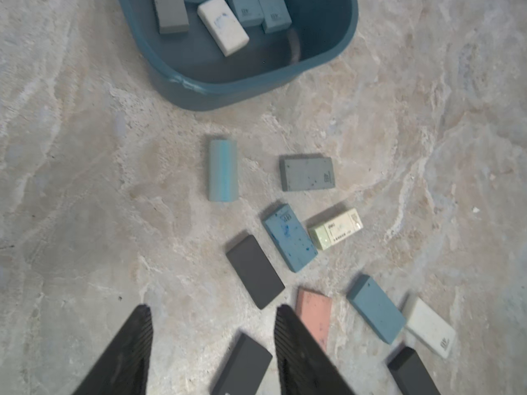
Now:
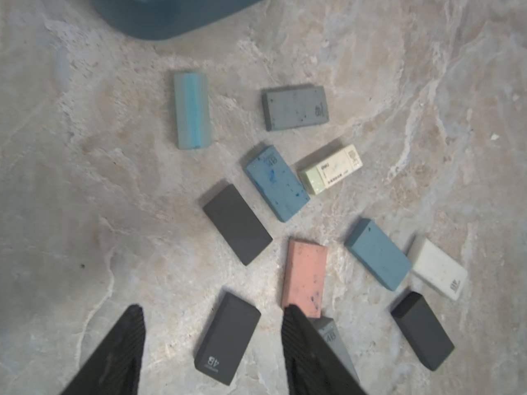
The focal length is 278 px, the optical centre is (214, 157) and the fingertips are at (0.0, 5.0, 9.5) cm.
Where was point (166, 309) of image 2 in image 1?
[188, 345]
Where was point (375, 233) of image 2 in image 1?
[373, 289]
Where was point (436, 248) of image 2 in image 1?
[427, 307]
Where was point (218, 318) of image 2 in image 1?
[234, 357]
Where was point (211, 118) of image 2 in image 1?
[237, 177]
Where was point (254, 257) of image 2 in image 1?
[268, 302]
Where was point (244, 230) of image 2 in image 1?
[260, 276]
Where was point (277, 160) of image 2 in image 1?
[291, 217]
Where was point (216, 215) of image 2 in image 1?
[237, 261]
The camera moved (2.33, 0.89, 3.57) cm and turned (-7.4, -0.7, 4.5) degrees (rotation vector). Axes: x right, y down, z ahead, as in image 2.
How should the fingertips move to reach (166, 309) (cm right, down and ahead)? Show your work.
In image 1: (188, 345)
Lens distortion: small
Without the rotation = (188, 345) rotated by (7.4, 0.7, -4.5) degrees = (206, 298)
Parallax in x = 206 − 166 = 40 px
Pixels from centre = 206 − 214 = -8 px
Depth = (focal length × move right − pixels from centre × move ahead) / parallax = (278 × 2.33 − (-8) × 3.57) / 40 = (647.74 − (-28.56)) / 40 = 676.3 / 40 = 16.9 cm
Right of the camera ≈ -2.9 cm
Down from the camera ≈ 8.7 cm
From the fingertips = (right, down, depth) − fingertips = (-2.9, 8.7, 16.9) − (0.0, 5.0, 9.5) = (-2.9, 3.7, 7.4) cm
Would the fingertips close on that exact spot? no
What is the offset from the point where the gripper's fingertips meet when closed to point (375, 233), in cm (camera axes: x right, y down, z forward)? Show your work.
In image 1: (373, 289)
Lens distortion: small
Without the rotation = (373, 289) rotated by (7.4, 0.7, -4.5) degrees = (378, 236)
Parallax in x = 378 − 375 = 3 px, too small to triangulate
Depth by eye ≈ 19.7 cm
Right of the camera ≈ 11.4 cm
Down from the camera ≈ 5.0 cm
From the fingertips = (right, down, depth) − fingertips = (11.4, 5.0, 19.7) − (0.0, 5.0, 9.5) = (11.4, 0.0, 10.2) cm
Would the fingertips close on that exact spot? no
